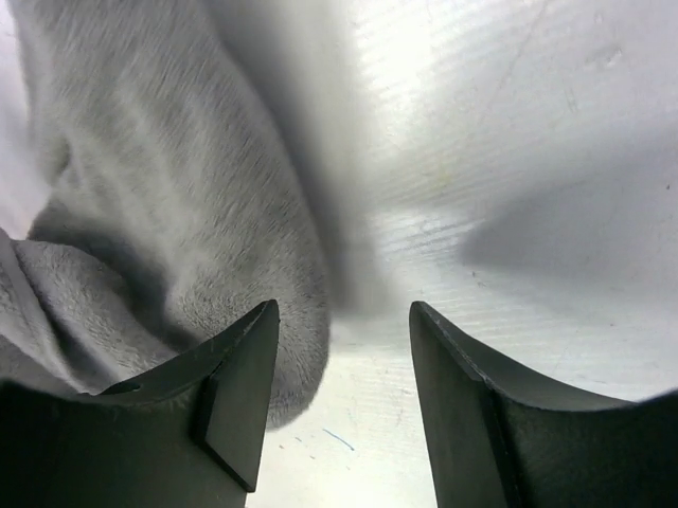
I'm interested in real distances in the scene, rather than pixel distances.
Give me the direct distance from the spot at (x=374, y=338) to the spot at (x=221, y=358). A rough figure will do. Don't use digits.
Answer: twelve centimetres
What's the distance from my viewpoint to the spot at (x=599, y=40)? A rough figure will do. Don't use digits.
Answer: eleven centimetres
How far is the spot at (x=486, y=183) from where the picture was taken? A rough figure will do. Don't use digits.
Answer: fourteen centimetres
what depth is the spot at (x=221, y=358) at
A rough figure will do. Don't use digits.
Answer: nine centimetres
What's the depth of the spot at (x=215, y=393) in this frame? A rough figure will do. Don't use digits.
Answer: eight centimetres
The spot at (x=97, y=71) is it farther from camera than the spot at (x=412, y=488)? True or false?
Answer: false
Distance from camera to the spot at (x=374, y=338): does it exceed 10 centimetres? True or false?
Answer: true
